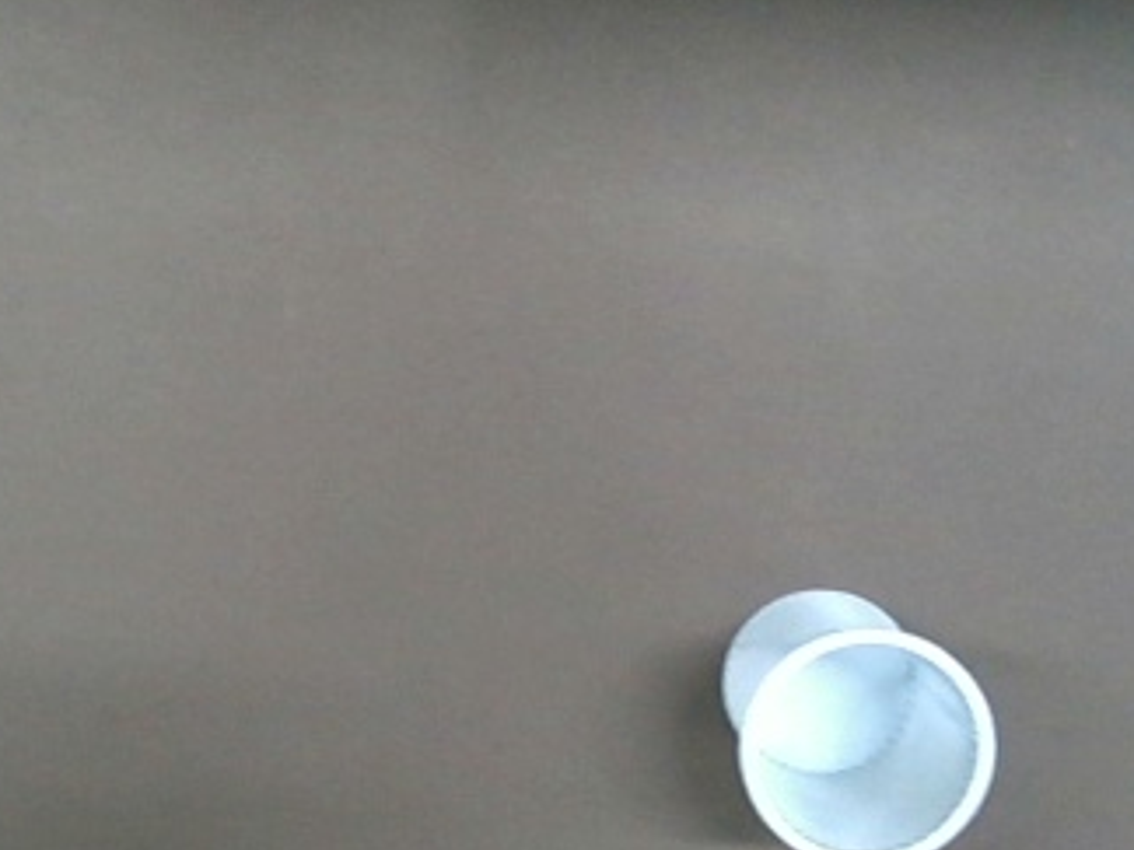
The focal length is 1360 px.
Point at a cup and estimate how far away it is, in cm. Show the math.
Position in the image: (866, 732)
Edges: (745, 626), (953, 833)
Span in pixels = √((953 − 745)² + (833 − 626)²) = 293 px
Physical span ≈ 12.0 cm
Distance from the camera = focal length × physical span / span in pixels = 1360 × 12.0 / 293 = 55.7 cm
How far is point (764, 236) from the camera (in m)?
0.57
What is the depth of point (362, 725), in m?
0.60
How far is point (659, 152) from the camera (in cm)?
56.5
